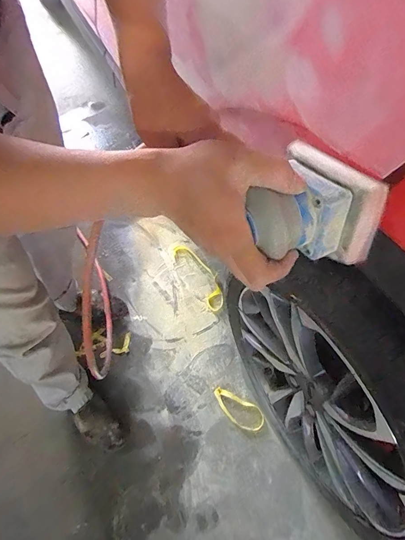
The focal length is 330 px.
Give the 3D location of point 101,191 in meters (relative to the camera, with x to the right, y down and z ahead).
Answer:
(-0.082, -0.064, 0.269)

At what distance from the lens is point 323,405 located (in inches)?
24.49

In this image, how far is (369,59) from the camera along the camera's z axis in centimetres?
22.2

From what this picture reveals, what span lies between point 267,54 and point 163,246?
3.058 feet

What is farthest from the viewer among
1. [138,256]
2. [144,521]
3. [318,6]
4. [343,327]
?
[138,256]

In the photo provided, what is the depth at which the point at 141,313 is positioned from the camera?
3.574 ft

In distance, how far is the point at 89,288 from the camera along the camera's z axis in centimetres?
107.6

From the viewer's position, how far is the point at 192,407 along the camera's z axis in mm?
962

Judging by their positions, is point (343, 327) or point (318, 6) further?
point (343, 327)

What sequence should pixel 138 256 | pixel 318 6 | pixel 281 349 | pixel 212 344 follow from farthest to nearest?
pixel 138 256, pixel 212 344, pixel 281 349, pixel 318 6

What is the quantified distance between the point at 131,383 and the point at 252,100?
0.869 meters

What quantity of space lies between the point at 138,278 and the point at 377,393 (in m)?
0.869

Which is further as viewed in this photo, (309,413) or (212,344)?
(212,344)

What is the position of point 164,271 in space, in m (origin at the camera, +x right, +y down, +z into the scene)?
(-0.133, 0.005, 1.166)

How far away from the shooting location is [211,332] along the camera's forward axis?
106.1cm

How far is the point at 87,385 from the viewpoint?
0.916m

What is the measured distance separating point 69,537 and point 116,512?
119 mm

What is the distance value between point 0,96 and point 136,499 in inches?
37.33

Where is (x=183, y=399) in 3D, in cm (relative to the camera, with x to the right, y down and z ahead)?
(-5.7, 38.4, 97.1)

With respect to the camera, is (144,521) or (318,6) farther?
(144,521)

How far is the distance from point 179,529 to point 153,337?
502 millimetres

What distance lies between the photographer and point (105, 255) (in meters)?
1.171

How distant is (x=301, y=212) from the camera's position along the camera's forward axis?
0.806ft
